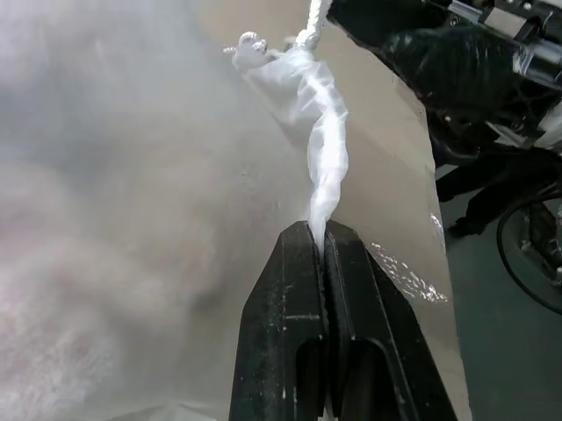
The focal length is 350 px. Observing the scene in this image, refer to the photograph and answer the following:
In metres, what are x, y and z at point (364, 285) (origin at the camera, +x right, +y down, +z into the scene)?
(0.015, 0.014, 0.064)

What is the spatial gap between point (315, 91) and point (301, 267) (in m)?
0.060

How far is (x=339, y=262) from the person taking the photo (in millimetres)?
69

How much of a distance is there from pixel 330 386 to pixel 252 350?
20 millimetres

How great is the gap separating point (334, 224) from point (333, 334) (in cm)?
2.6

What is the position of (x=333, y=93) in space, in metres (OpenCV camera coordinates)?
(0.015, -0.036, 0.103)

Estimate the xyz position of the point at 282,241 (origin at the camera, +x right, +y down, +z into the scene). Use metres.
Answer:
(0.000, 0.006, 0.074)

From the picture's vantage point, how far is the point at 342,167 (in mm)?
90

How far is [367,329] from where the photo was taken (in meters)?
0.057

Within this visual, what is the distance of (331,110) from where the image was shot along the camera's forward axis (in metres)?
0.100

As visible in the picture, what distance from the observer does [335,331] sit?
2.51 inches

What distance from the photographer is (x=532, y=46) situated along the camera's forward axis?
0.115m

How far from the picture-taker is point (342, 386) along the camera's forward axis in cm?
6.2

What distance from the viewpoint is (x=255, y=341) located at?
0.058 meters

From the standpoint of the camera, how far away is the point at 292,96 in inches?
4.53

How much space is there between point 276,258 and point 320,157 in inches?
1.44
